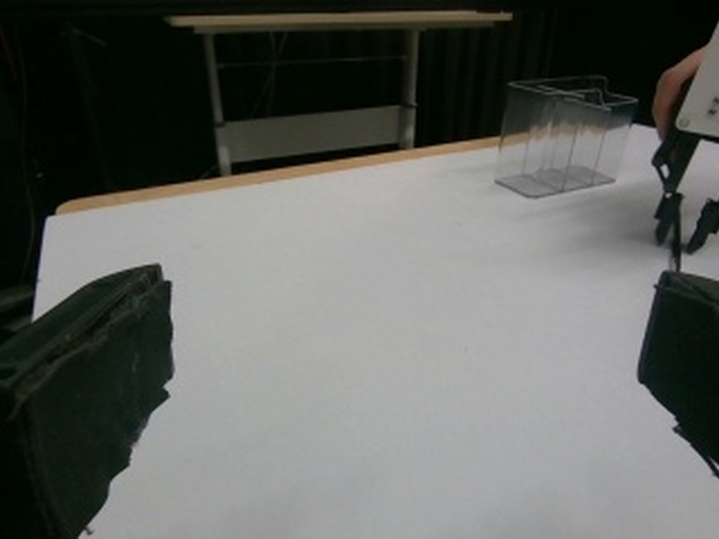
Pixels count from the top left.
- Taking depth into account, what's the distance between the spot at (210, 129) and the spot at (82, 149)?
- The distance of the spot at (210, 129) from the spot at (82, 149) is about 53cm.
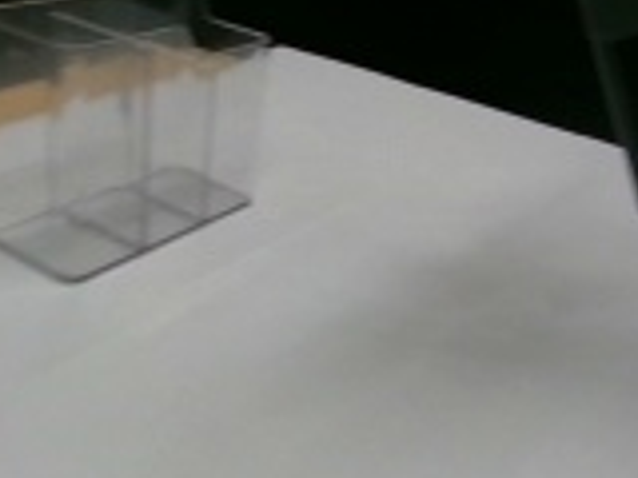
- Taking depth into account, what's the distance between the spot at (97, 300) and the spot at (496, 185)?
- The distance of the spot at (97, 300) from the spot at (496, 185) is about 26cm.
